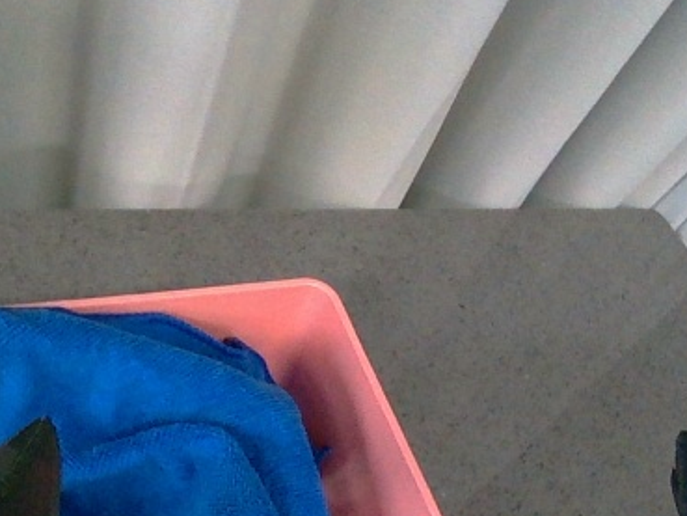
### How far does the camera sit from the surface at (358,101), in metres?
0.512

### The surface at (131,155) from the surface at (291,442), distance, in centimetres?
24.0

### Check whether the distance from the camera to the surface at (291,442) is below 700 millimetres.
Yes.

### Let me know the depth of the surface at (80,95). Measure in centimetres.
45.5

